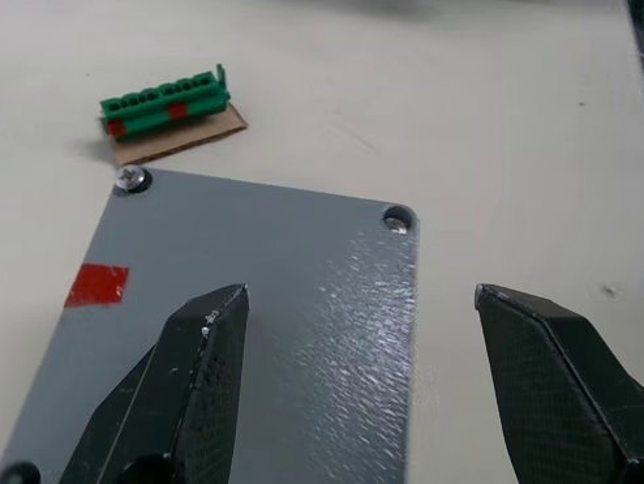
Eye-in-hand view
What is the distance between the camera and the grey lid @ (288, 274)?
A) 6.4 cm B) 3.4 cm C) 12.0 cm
C)
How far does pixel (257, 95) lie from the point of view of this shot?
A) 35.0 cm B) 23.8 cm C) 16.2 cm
B)
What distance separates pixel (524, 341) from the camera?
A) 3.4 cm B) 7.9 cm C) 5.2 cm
B)
